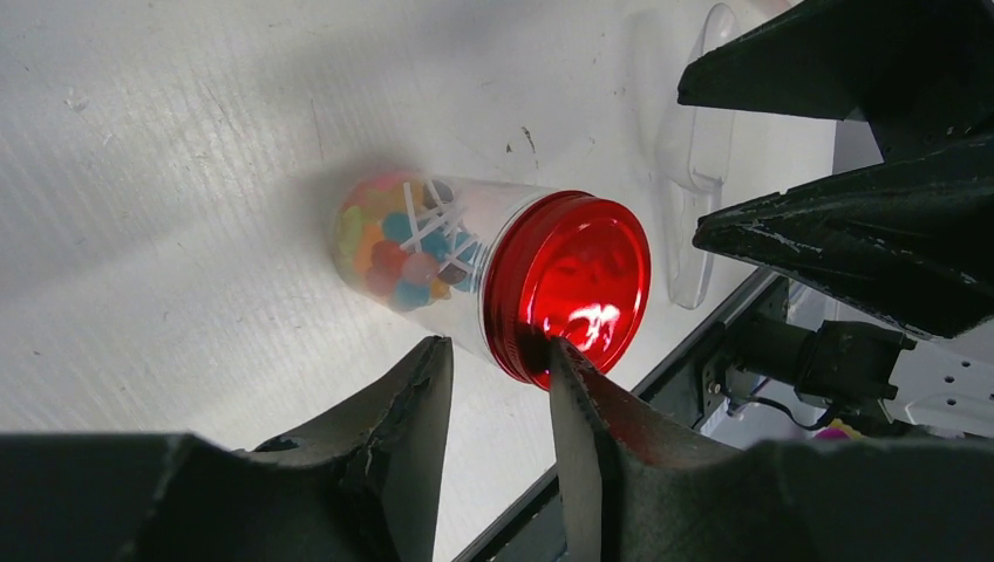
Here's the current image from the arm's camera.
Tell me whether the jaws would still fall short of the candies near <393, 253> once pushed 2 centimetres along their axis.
yes
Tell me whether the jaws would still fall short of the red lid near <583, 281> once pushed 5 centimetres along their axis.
no
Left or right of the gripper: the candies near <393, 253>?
left
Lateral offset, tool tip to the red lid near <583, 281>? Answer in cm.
right: 2.6 centimetres
